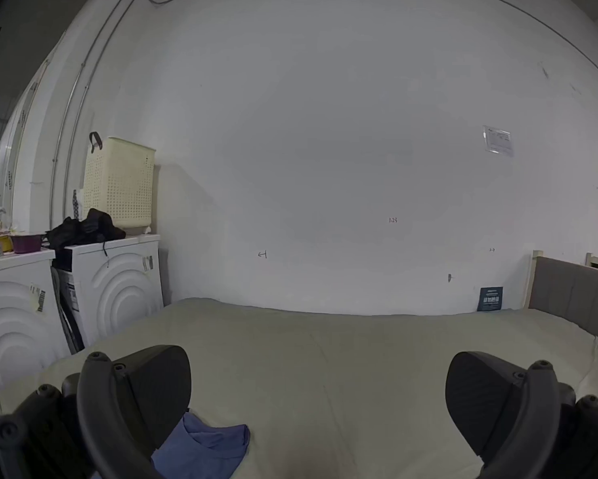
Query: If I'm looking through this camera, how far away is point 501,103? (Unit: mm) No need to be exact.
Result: 855 millimeters
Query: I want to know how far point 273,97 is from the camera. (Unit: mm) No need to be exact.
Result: 1088 millimeters
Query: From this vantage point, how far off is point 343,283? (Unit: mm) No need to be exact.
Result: 1099 millimeters
